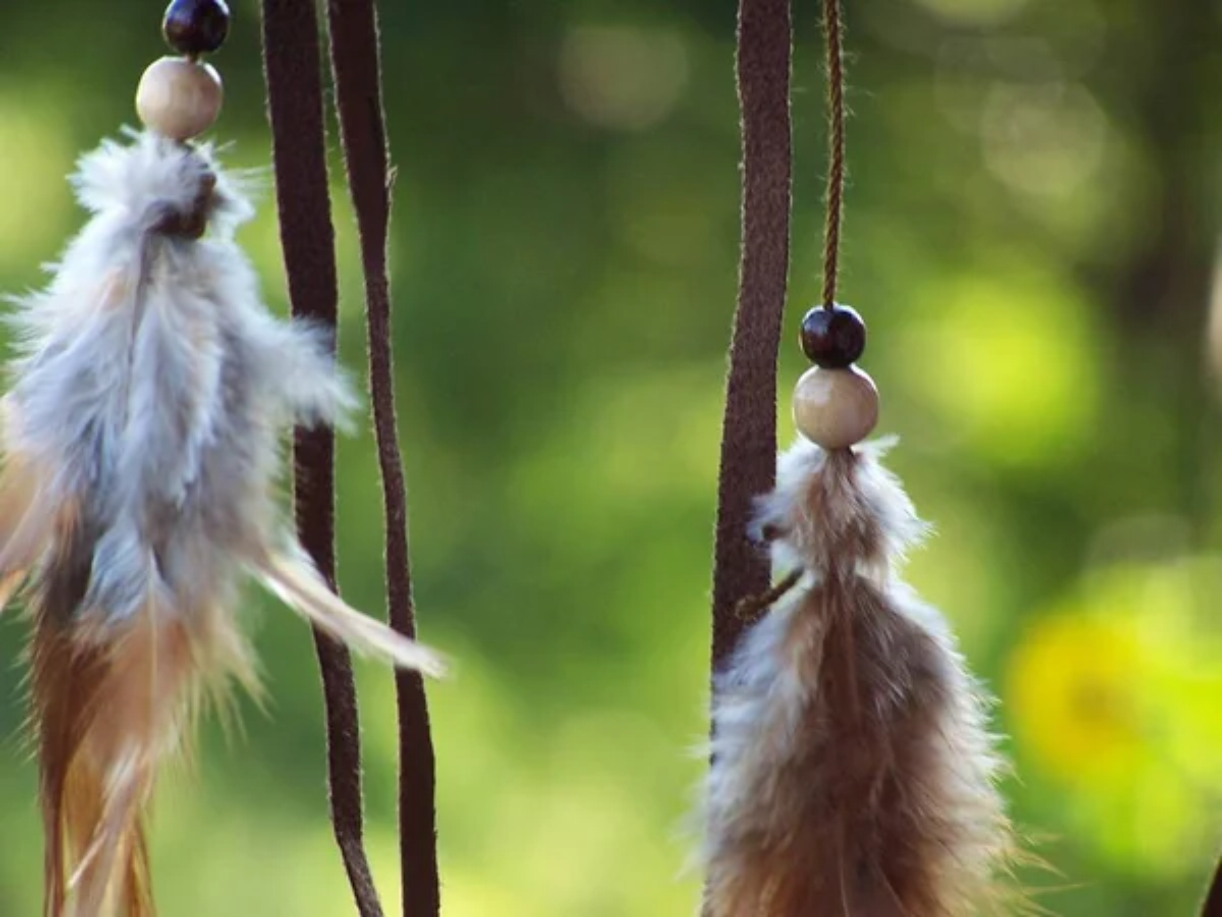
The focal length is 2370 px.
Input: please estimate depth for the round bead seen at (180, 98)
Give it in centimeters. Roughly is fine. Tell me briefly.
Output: 27 centimetres from the camera.
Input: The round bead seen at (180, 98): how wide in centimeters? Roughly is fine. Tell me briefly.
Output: 1 centimetre or so.
